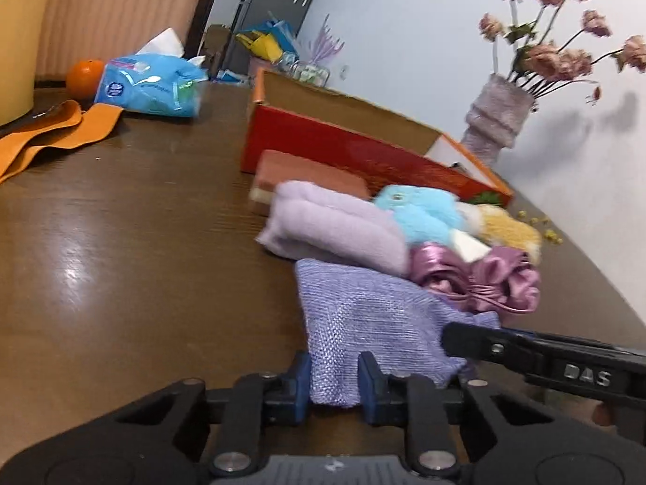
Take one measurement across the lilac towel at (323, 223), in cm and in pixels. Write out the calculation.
Real size ≈ 9.3 cm
Edges: (270, 215), (403, 237)
Apparent size = √((403 - 270)² + (237 - 215)²) = 135 px
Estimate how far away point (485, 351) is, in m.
0.149
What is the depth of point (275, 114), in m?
0.277
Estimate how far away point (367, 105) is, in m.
0.493
